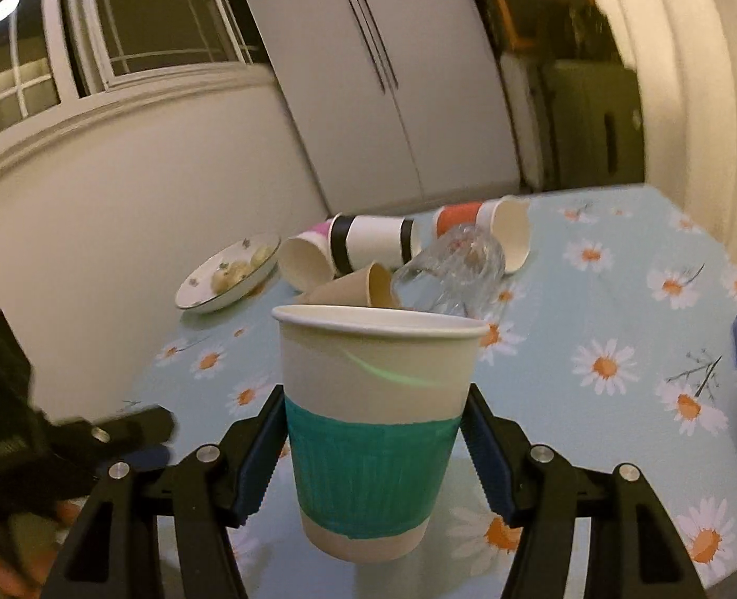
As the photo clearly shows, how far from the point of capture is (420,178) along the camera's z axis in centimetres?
150.1

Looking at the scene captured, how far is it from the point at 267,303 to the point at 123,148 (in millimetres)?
667

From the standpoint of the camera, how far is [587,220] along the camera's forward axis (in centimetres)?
32.9

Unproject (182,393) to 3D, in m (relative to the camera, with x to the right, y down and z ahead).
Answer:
(-0.216, 0.106, 0.319)

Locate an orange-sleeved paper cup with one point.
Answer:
(487, 225)

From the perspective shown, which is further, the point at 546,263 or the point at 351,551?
the point at 546,263

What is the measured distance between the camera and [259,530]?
0.556ft

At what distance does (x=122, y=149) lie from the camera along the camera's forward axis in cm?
58.8

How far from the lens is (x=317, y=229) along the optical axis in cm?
38.4

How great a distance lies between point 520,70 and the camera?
93.0 cm

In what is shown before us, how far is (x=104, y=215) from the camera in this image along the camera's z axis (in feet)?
1.824

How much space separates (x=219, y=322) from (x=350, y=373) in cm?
39.8

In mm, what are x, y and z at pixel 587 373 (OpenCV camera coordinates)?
(154, 51, 186)

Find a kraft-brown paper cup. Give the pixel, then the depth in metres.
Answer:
(356,288), 0.247 metres

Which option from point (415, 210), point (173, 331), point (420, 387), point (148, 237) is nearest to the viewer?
point (420, 387)

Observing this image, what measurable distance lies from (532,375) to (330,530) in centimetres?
17.6

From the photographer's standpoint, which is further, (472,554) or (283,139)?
(283,139)

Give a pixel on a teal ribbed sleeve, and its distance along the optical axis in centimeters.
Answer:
(372,430), 8.1 centimeters

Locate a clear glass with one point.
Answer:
(456, 273)

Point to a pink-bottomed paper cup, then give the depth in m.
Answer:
(306, 260), 0.373 m

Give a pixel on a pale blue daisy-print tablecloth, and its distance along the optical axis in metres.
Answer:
(614,299), 0.225 metres

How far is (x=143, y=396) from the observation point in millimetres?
340

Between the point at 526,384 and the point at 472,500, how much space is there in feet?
0.296
